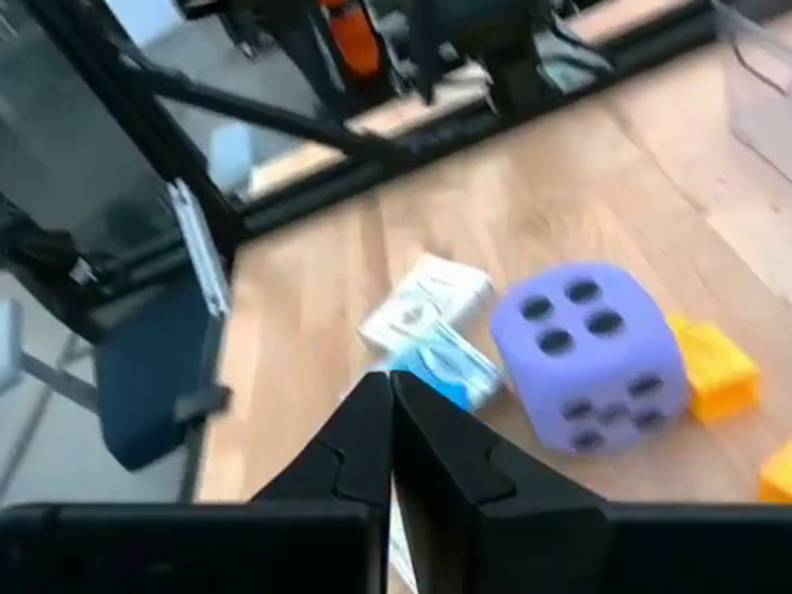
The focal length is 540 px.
| the purple foam die real width | 3 inches. |
